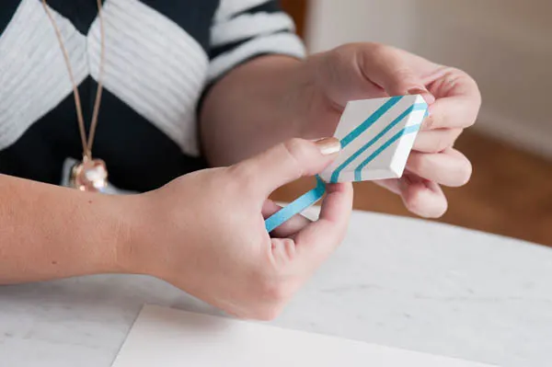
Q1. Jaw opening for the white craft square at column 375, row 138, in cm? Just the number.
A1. 4.5

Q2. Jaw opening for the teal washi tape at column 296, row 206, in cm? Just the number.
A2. 0.7

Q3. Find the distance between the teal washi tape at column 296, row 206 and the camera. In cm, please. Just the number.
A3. 60.1

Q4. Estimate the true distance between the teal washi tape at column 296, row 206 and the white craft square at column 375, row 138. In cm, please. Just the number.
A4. 5.5

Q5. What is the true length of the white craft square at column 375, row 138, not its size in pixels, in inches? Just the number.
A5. 2.7

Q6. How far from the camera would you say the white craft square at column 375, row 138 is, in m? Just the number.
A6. 0.602

